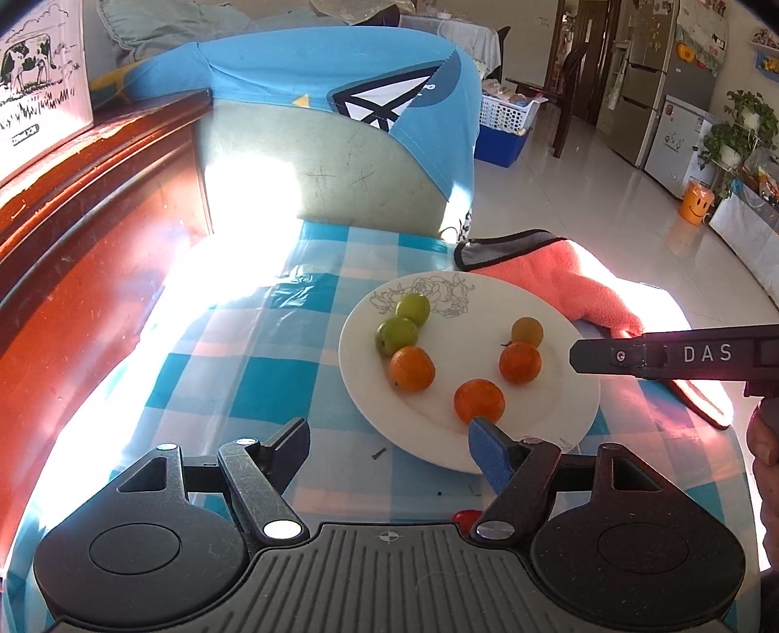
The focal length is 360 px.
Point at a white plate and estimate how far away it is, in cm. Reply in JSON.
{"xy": [474, 313], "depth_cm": 31.9}
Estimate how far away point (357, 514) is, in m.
0.192
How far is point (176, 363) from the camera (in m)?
0.260
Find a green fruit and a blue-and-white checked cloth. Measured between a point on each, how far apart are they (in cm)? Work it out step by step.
Green fruit: pixel (398, 332), depth ≈ 25.9 cm
Blue-and-white checked cloth: pixel (236, 352), depth ≈ 27.1 cm
Difference in the image plane ≈ 12.9 cm
Depth difference = 27.1 - 25.9 = 1.2 cm
Total distance = √(difference in the image plane² + depth difference²) = √(12.9² + 1.2²) = 13.0 cm
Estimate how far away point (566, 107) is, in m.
1.760
